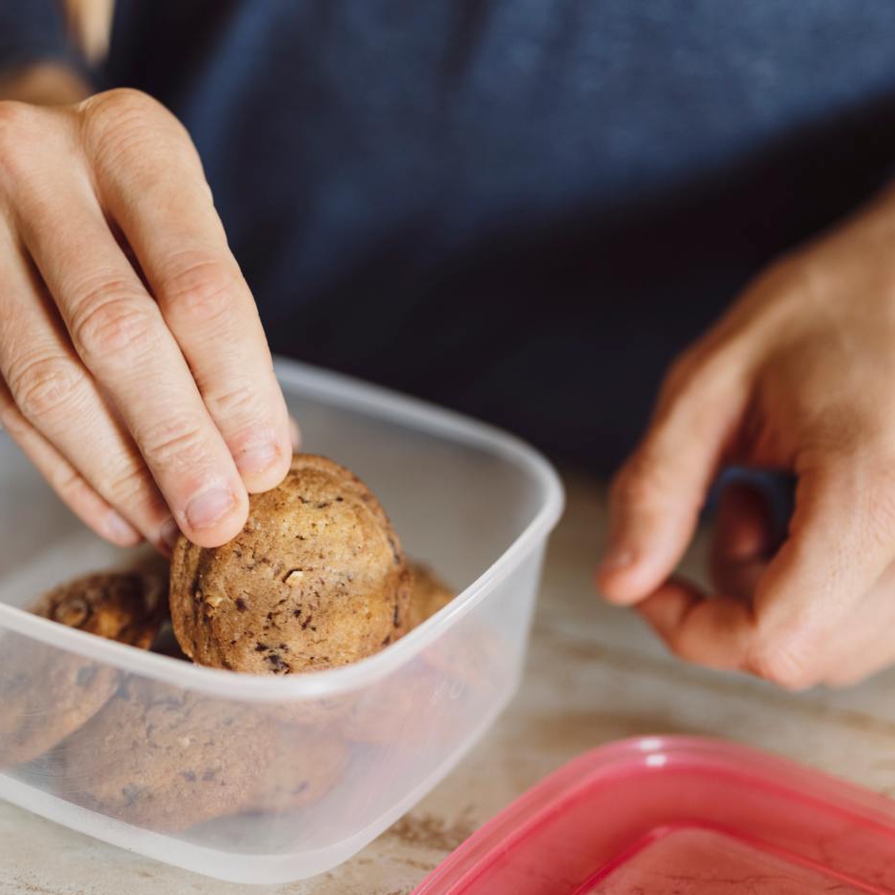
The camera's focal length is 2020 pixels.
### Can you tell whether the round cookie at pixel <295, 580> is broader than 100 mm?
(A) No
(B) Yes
(A) No

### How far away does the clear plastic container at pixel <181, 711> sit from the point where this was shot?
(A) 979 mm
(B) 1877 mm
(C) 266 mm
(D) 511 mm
(D) 511 mm

